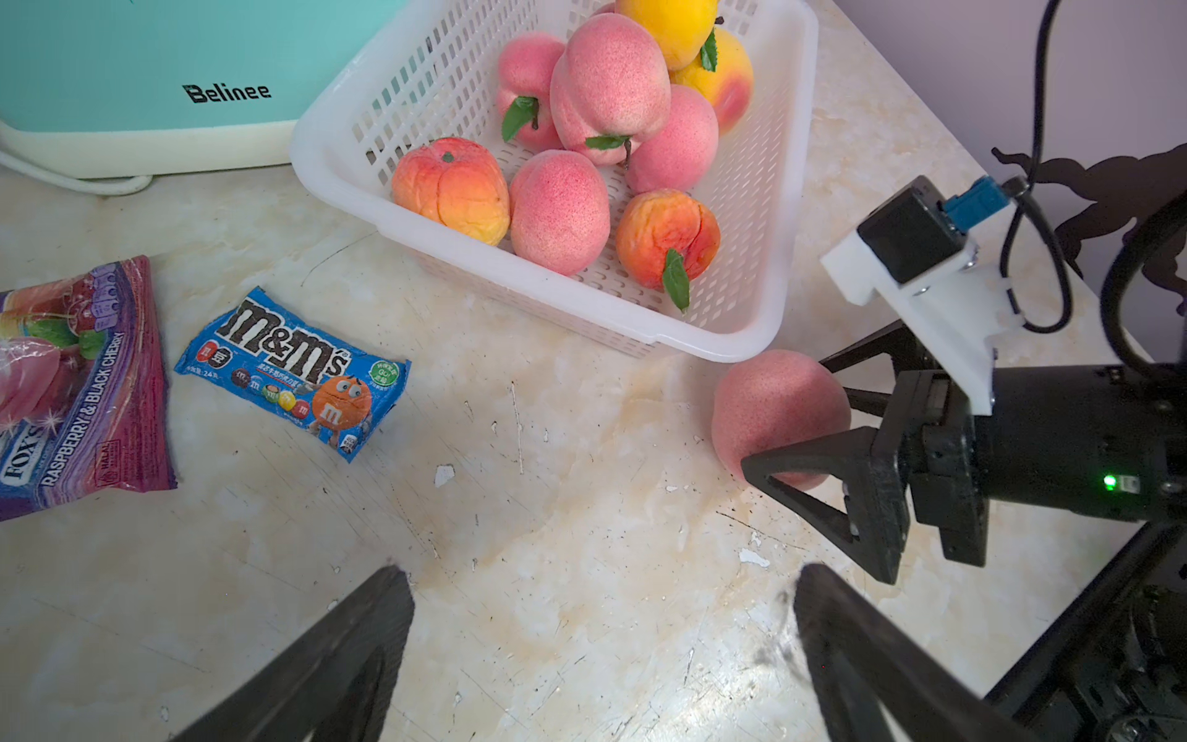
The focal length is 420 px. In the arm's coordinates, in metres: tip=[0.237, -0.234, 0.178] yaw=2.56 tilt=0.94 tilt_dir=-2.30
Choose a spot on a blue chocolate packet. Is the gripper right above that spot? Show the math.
Blue chocolate packet: pixel (282, 364)
Where the gripper would land: (544, 581)
Offset right in the picture ≈ -0.160 m
Offset up in the picture ≈ 0.107 m
Picture right, in the arm's axes = (cos(yaw), sin(yaw)) = (cos(2.56), sin(2.56)) = (-0.836, 0.549)
Picture up, in the arm's axes = (-sin(yaw), cos(yaw)) = (-0.549, -0.836)
Move = offset right * picture right + offset up * picture up = -0.160 * (-0.836, 0.549) + 0.107 * (-0.549, -0.836) = (0.075, -0.177) m
Target = tip + move = (0.237, -0.234) + (0.075, -0.177) = (0.312, -0.411) m
Length of the move = sqrt(0.075^2 + (-0.177)^2) = 0.192 m
Lined up (within 0.02 m)? 0.192 >= 0.02, so no
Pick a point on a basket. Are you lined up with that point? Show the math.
Basket: pixel (410, 94)
Where the gripper would land: (544, 581)
Offset right in the picture ≈ -0.102 m
Offset up in the picture ≈ 0.251 m
Picture right, in the arm's axes = (cos(yaw), sin(yaw)) = (cos(2.56), sin(2.56)) = (-0.836, 0.549)
Picture up, in the arm's axes = (-sin(yaw), cos(yaw)) = (-0.549, -0.836)
Move = offset right * picture right + offset up * picture up = -0.102 * (-0.836, 0.549) + 0.251 * (-0.549, -0.836) = (-0.053, -0.266) m
Target = tip + move = (0.237, -0.234) + (-0.053, -0.266) = (0.184, -0.500) m
Length of the move = sqrt((-0.053)^2 + (-0.266)^2) = 0.271 m
Lined up (within 0.02 m)? 0.271 >= 0.02, so no
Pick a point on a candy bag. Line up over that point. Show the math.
Candy bag: pixel (113, 390)
Where the gripper would land: (544, 581)
Offset right in the picture ≈ -0.230 m
Offset up in the picture ≈ 0.084 m
Picture right, in the arm's axes = (cos(yaw), sin(yaw)) = (cos(2.56), sin(2.56)) = (-0.836, 0.549)
Picture up, in the arm's axes = (-sin(yaw), cos(yaw)) = (-0.549, -0.836)
Move = offset right * picture right + offset up * picture up = -0.230 * (-0.836, 0.549) + 0.084 * (-0.549, -0.836) = (0.146, -0.196) m
Target = tip + move = (0.237, -0.234) + (0.146, -0.196) = (0.383, -0.430) m
Length of the move = sqrt(0.146^2 + (-0.196)^2) = 0.244 m
Lined up before moving (within 0.02 m)? 0.244 >= 0.02, so no
